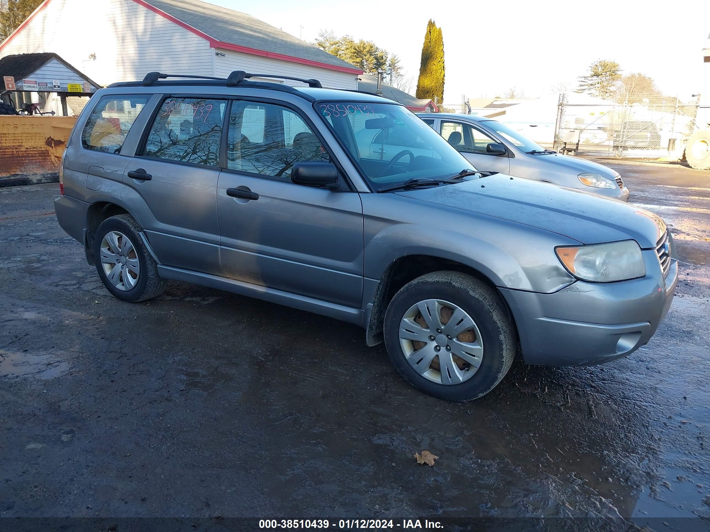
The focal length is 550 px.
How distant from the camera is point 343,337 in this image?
4422 millimetres

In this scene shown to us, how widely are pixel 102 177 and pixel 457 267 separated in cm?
324

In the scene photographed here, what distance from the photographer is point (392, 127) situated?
4359 mm

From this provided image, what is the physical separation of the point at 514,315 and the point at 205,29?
21.8 meters

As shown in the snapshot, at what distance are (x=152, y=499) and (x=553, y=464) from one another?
6.48 feet

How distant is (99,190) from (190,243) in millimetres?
1108

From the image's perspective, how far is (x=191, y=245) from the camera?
4383mm

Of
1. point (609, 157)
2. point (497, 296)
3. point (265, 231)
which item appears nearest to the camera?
point (497, 296)

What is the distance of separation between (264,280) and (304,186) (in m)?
0.80

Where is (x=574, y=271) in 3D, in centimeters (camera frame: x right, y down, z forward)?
(121, 3, 305)

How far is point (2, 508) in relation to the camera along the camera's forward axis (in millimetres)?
2447

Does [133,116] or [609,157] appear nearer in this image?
[133,116]

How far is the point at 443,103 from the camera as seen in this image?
43688mm

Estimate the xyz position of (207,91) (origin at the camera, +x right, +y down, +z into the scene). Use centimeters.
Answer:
(-117, -138, 437)

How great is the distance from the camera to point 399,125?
445 cm

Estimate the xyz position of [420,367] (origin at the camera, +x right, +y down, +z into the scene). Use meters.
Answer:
(0.41, 0.64, 3.48)

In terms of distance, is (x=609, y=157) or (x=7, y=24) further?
(x=7, y=24)

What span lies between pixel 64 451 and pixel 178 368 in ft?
3.33

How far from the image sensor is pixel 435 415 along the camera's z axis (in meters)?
3.29

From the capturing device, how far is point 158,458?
283 cm

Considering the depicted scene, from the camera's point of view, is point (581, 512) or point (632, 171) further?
point (632, 171)

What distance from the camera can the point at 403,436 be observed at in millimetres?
3068

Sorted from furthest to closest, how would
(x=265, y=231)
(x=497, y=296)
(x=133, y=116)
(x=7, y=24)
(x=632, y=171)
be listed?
(x=7, y=24) → (x=632, y=171) → (x=133, y=116) → (x=265, y=231) → (x=497, y=296)
